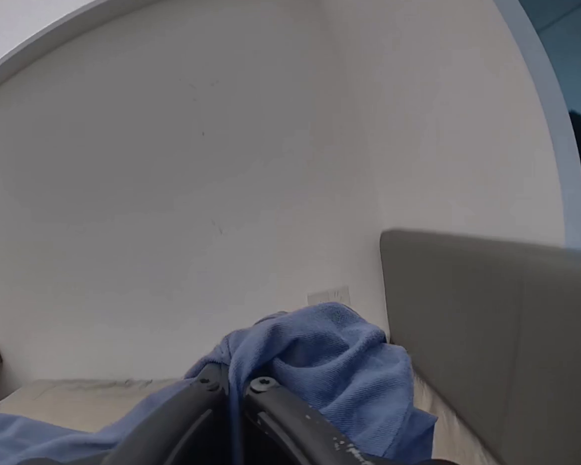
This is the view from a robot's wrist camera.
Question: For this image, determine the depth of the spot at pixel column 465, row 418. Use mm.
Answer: about 566 millimeters

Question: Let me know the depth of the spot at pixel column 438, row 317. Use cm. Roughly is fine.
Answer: about 73 centimeters

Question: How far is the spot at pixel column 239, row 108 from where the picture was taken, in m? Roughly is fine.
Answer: about 1.10 meters

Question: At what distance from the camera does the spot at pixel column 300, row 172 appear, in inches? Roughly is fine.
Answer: about 45 inches

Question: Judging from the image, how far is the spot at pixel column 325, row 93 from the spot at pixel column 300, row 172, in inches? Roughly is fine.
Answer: about 15 inches

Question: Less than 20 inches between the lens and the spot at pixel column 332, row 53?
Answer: no

